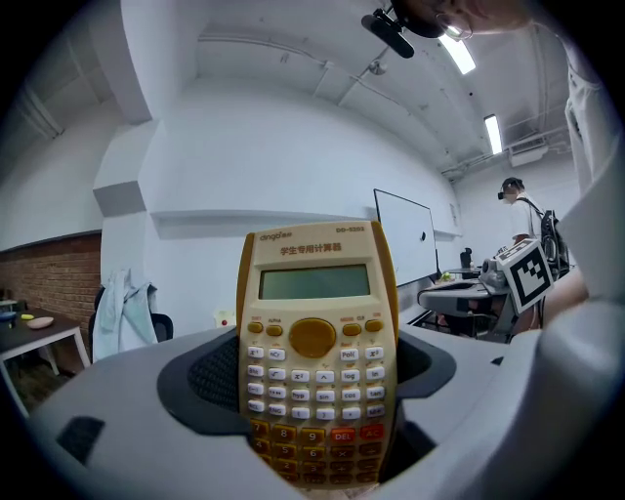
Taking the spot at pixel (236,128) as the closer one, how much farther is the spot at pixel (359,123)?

In this image, the spot at pixel (359,123) is behind the spot at pixel (236,128) by roughly 0.692m.

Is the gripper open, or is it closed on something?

Closed on an object

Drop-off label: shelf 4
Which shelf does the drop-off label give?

Shelf 4

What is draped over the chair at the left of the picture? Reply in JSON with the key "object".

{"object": "light-coloured jacket"}

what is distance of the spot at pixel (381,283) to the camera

The camera depth at the spot at pixel (381,283) is 0.082m.

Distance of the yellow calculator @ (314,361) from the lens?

The depth of the yellow calculator @ (314,361) is 0.070m.

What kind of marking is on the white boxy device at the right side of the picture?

It has a blocky black-and-white square marker on it.

